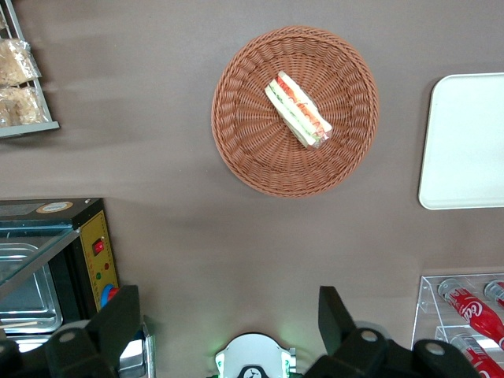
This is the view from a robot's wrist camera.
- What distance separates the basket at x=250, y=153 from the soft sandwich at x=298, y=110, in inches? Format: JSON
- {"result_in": 5.5}
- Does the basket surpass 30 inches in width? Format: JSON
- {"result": false}
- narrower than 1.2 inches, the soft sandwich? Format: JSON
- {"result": false}
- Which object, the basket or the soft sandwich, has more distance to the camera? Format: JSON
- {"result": "basket"}
